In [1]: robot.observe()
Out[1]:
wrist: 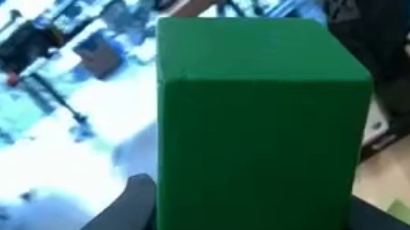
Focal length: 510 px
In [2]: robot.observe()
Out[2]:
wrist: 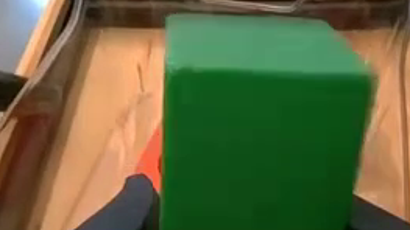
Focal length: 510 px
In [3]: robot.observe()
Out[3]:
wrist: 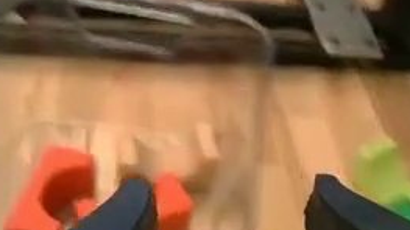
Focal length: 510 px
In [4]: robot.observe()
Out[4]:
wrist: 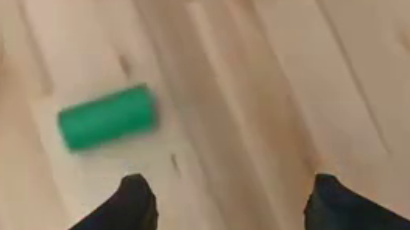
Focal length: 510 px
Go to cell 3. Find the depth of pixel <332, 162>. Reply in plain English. Depth: 1.2 ft.
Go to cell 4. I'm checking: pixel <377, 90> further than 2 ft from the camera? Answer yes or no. no
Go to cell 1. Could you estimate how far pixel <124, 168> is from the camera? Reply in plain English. Somewhere near 10.9 ft.
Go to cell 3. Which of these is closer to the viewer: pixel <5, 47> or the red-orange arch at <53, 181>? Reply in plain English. Pretty sure it's the red-orange arch at <53, 181>.
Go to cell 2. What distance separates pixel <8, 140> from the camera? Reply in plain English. 0.9 ft.
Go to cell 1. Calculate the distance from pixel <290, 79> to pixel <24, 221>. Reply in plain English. Close to 13.7 ft.
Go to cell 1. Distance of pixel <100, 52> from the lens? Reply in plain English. 13.7 ft, roughly.
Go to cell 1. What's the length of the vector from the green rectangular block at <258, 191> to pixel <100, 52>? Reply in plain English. My estimate is 13.8 ft.
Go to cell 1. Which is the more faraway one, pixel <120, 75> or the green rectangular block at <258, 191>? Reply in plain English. Pixel <120, 75>, it's more distant.
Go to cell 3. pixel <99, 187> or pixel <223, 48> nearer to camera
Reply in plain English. Pretty sure it's pixel <99, 187>.
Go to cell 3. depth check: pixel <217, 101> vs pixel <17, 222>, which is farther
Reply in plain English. Pixel <217, 101> sits farther back.
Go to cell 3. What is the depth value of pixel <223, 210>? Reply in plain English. 1.1 ft, roughly.
